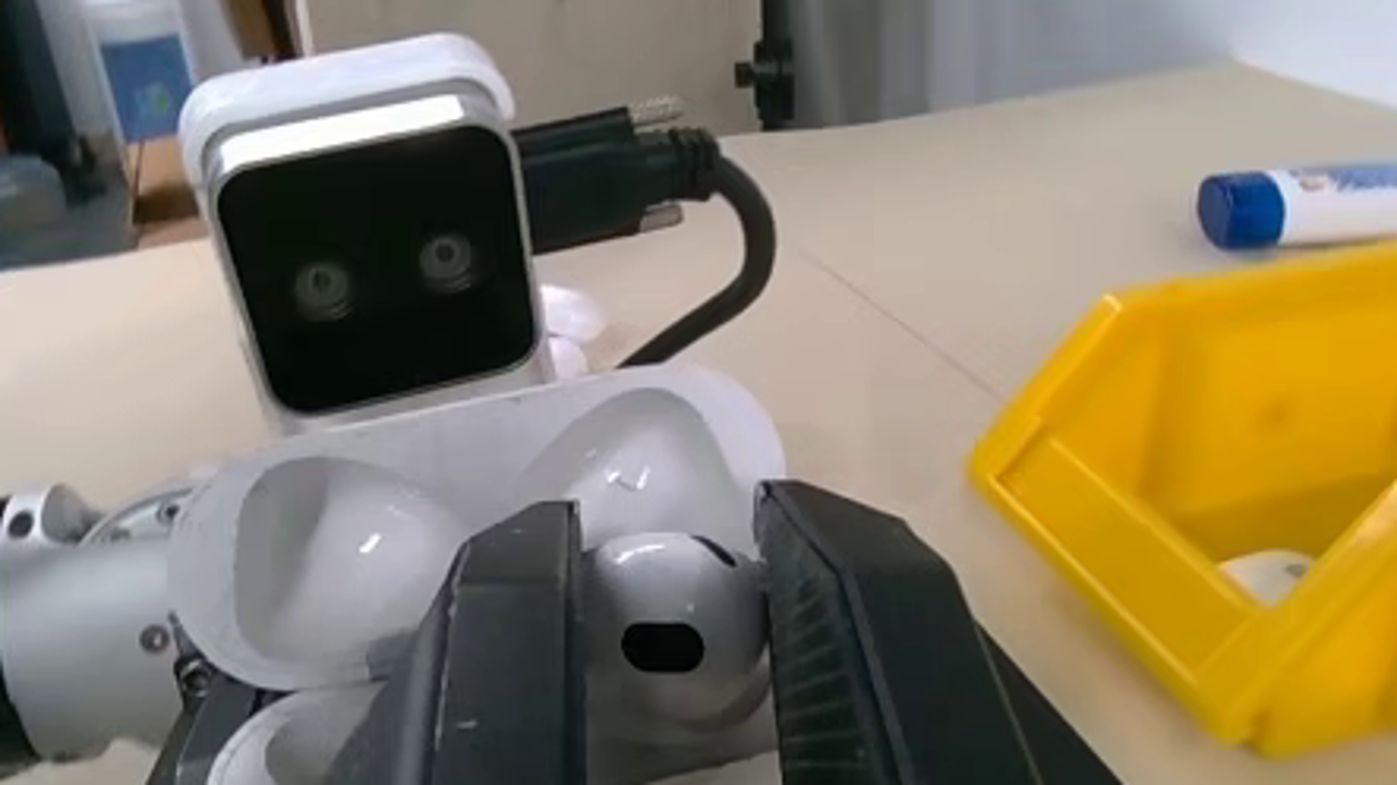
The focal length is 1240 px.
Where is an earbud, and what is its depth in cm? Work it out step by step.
Location: (673, 606)
Endpoints: (676, 534), (676, 723)
Size in the image = 723 - 534 = 189 px
Real size ~ 1.6 cm
Depth = focal length * real size / size in the image = 1240 * 1.6 / 189 = 10.5 cm
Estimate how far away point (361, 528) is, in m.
0.141
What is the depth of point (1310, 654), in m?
0.259
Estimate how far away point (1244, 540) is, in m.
0.352
